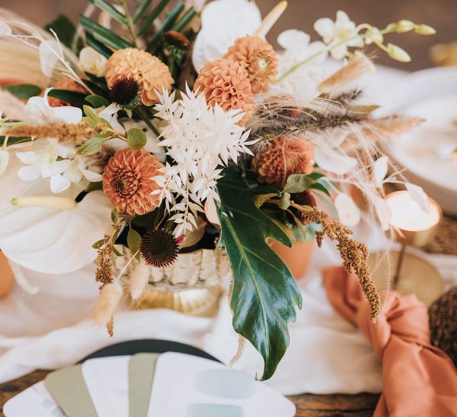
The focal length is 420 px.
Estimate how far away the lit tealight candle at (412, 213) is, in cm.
50.3
